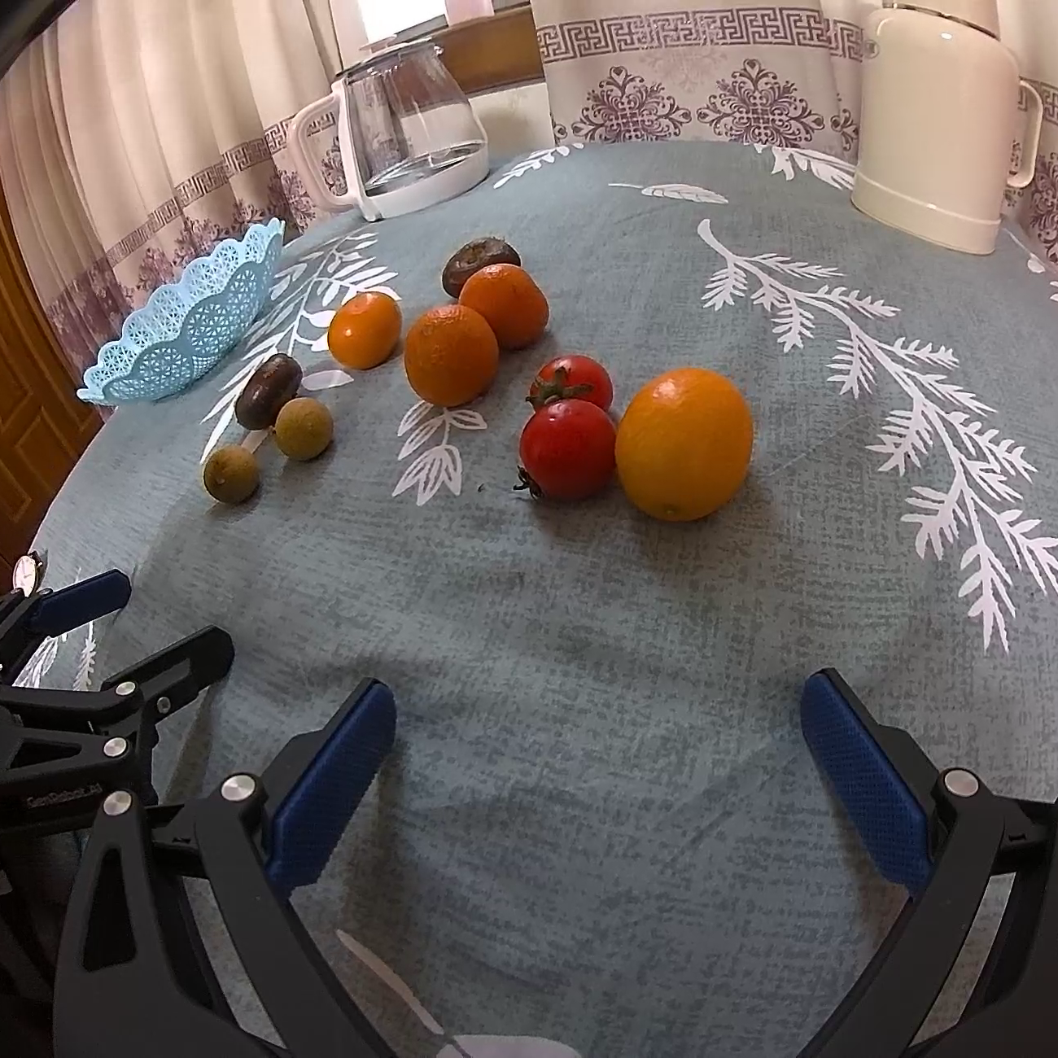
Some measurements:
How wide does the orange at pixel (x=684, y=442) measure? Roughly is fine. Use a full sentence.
To grasp the orange at pixel (x=684, y=442), the gripper must open about 36 mm.
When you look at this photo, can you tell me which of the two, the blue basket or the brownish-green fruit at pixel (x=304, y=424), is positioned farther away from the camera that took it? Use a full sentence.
Ranking the blue basket and the brownish-green fruit at pixel (x=304, y=424) by depth, the farther comes out as the blue basket.
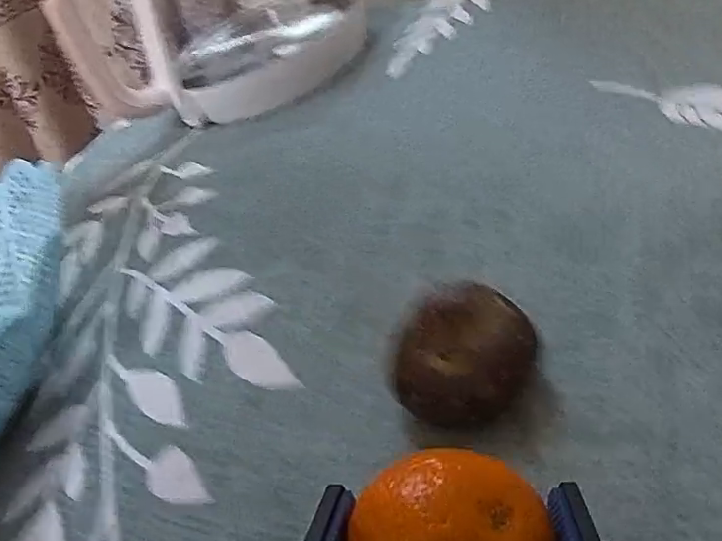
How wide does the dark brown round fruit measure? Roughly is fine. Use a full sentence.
To grasp the dark brown round fruit, the gripper must open about 37 mm.
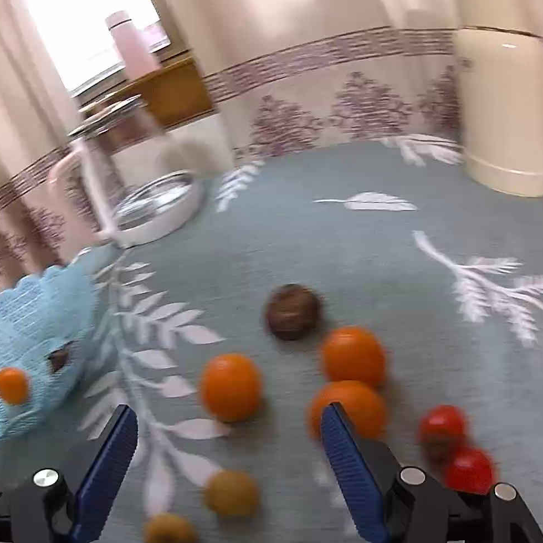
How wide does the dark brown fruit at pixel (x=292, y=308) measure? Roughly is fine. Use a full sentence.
To grasp the dark brown fruit at pixel (x=292, y=308), the gripper must open about 37 mm.
